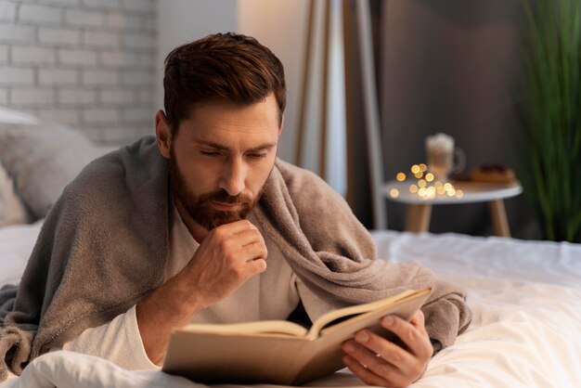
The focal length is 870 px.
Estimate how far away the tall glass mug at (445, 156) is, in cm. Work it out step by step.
Edge pixels: (443, 133), (443, 181)
Physical size ≈ 19.9 cm
Size in pixels = 181 - 133 = 48 px
Depth = focal length * physical size / size in pixels = 870 * 19.9 / 48 = 360.7 cm
